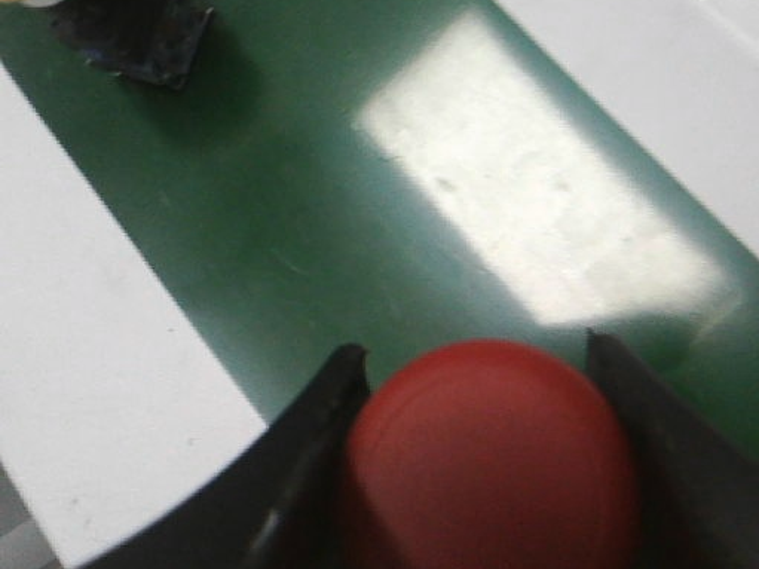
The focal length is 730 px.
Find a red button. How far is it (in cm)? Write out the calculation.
Position in the image: (490, 461)
Edges: (346, 456), (632, 456)
Size in the image = 632 - 346 = 286 px
Real size: about 3.4 cm
Distance from the camera = focal length * real size / size in the image = 730 * 3.4 / 286 = 8.7 cm
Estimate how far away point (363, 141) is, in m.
0.25
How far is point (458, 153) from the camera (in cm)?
24.0
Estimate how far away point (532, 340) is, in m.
0.23
